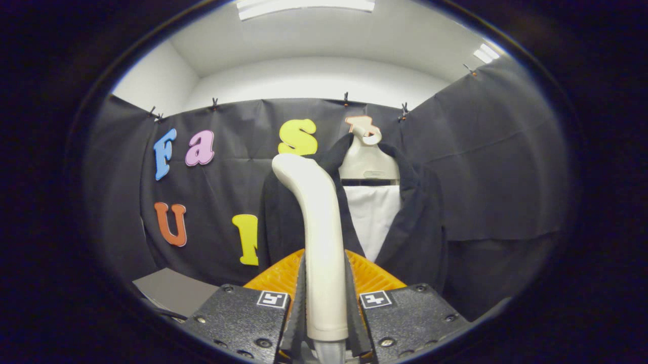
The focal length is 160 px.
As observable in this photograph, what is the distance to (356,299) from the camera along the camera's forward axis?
0.065 m

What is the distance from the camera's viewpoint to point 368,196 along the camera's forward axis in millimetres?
292

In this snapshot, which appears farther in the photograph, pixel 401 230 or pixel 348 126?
pixel 348 126

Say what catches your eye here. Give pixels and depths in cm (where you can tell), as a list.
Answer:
- small square marker [374,299]: 5.9 cm
- pale hanger form [365,162]
- bright strip light [304,5]
- garment steamer [319,242]: 11.3 cm
- greyish hose [328,351]
- dark jacket [420,227]: 28.8 cm

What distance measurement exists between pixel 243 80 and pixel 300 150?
0.743 meters

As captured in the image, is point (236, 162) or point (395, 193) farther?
point (236, 162)

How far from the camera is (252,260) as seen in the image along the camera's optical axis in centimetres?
64.7

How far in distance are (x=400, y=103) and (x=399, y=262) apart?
1114 mm

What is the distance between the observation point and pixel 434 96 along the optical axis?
0.574 metres

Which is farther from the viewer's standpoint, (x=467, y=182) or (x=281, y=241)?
(x=467, y=182)

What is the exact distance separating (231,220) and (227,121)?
59.6 cm

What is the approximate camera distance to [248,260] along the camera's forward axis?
2.109 ft

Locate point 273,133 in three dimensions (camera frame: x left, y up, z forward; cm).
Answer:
(27.4, 29.1, 73.7)

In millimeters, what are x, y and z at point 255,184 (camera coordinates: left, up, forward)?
(332, -2, 693)

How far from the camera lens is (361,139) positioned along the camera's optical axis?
1.088 ft

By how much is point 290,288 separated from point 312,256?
3.6cm

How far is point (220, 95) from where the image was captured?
0.704m

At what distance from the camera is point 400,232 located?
0.264 meters
